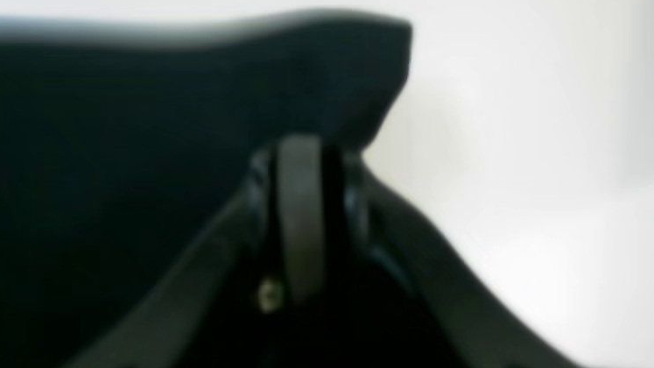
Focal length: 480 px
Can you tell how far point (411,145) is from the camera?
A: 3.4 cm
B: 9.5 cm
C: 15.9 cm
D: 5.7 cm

C: 15.9 cm

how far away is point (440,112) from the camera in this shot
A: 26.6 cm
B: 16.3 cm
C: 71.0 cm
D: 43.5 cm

B: 16.3 cm

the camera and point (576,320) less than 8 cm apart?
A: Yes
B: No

B: No

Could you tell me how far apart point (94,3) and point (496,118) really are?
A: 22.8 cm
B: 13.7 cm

B: 13.7 cm

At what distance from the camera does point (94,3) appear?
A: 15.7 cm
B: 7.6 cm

A: 15.7 cm

